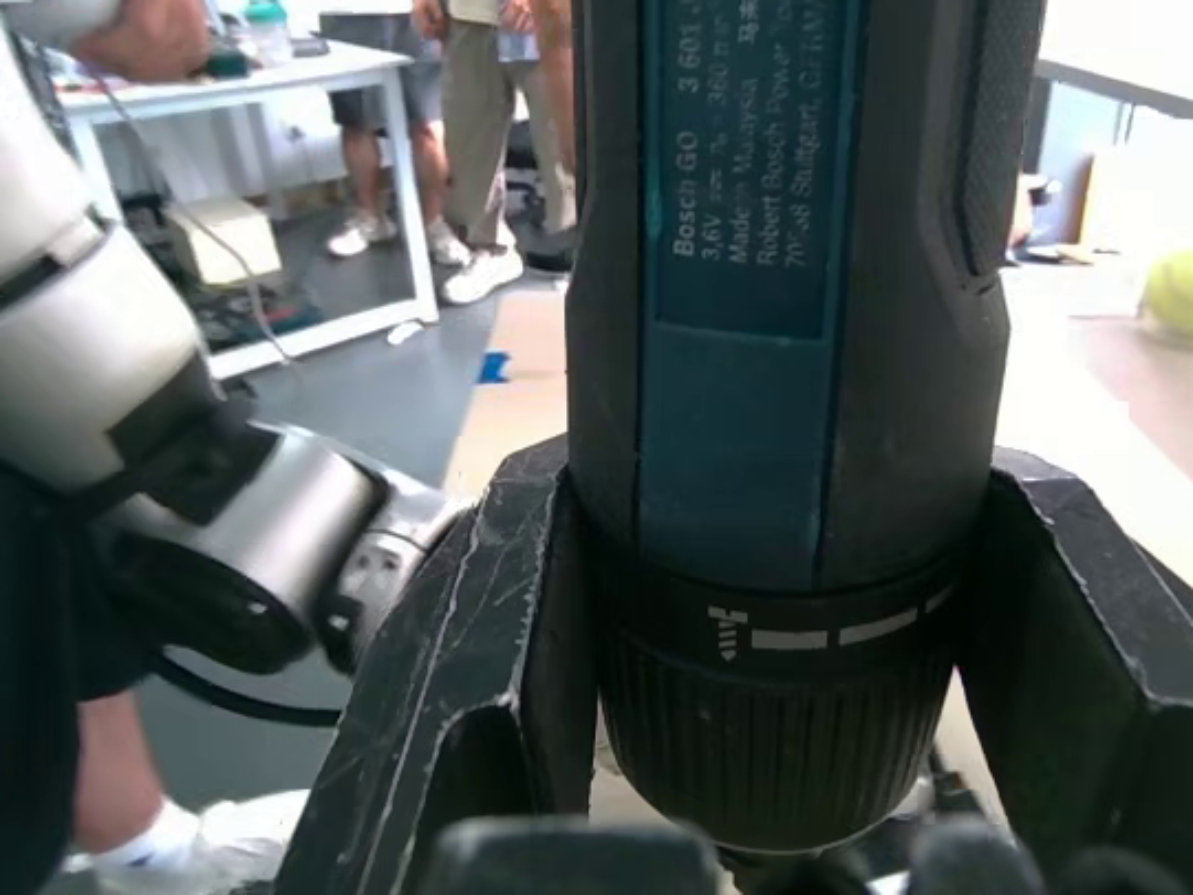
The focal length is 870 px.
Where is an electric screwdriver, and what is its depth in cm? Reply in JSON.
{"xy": [810, 12], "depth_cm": 5.8}
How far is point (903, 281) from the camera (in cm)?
6.2
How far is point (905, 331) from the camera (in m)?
0.063
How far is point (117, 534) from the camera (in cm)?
24.3
